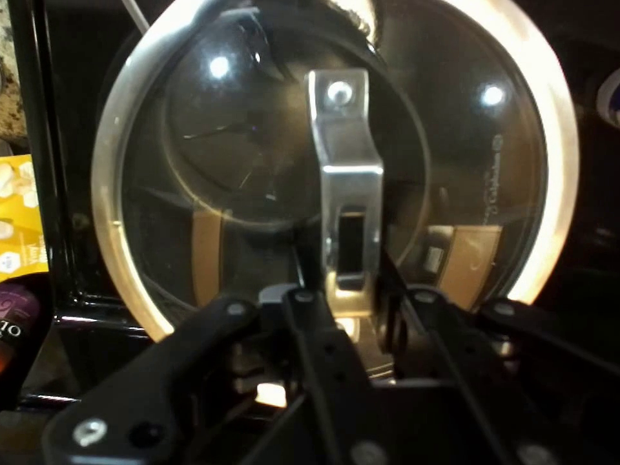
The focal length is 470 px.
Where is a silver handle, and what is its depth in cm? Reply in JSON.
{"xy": [351, 165], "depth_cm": 12.7}
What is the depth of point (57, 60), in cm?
33.8
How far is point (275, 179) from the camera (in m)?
0.170
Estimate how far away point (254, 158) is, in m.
0.169
